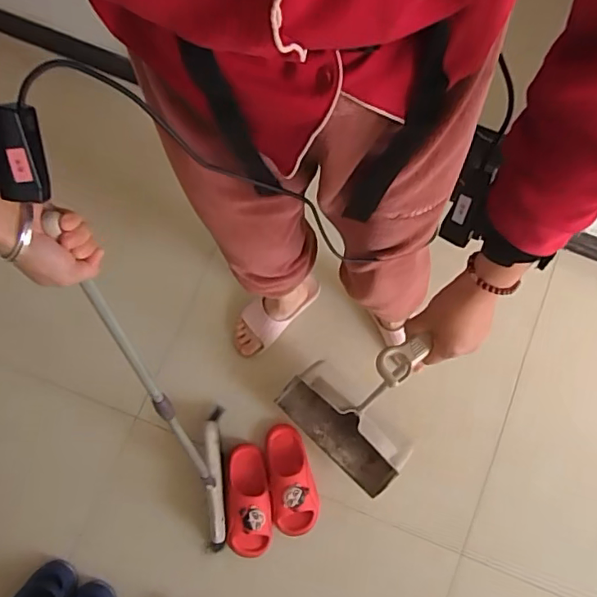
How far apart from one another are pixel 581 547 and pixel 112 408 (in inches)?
45.97

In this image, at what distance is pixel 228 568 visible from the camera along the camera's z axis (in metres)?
1.158

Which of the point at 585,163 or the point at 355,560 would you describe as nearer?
the point at 585,163

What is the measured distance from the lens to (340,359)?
1256 mm

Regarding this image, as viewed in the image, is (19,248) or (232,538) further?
(232,538)

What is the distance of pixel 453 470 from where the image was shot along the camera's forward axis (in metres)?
1.244

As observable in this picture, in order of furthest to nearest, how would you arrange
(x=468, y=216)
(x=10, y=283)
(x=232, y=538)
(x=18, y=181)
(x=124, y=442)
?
(x=10, y=283)
(x=124, y=442)
(x=232, y=538)
(x=468, y=216)
(x=18, y=181)

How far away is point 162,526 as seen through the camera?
118.7 cm

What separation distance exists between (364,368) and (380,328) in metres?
0.103

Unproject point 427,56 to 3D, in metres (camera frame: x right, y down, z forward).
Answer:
(0.097, -0.180, 0.409)

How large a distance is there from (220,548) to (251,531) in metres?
0.092

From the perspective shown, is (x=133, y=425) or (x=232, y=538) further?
(x=133, y=425)

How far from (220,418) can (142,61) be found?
0.889 meters

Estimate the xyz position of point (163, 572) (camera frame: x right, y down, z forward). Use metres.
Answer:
(-0.307, 0.625, 1.150)

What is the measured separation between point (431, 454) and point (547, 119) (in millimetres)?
1064

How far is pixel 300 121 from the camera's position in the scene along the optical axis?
43.0cm

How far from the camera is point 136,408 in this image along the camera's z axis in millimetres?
1261

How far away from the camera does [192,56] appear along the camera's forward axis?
39.5 centimetres

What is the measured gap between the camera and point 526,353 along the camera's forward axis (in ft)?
4.273

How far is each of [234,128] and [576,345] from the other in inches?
46.77

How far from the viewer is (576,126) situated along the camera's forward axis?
0.342 meters

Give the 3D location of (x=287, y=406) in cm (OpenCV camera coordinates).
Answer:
(-2.5, 24.6, 116.8)

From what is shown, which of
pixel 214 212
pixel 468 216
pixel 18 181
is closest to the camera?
pixel 18 181
